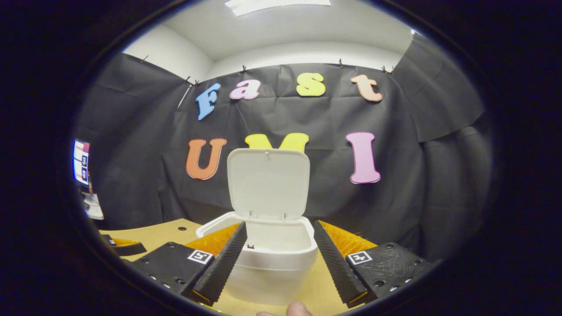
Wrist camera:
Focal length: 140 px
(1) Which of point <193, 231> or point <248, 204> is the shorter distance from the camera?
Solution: Point <248, 204> is nearer the lens.
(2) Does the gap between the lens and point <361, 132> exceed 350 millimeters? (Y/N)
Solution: Y
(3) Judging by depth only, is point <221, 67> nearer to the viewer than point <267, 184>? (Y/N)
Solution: N
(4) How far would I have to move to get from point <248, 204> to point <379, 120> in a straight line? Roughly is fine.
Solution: 799 millimeters or so.
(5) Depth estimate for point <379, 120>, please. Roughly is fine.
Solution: 622 millimeters.
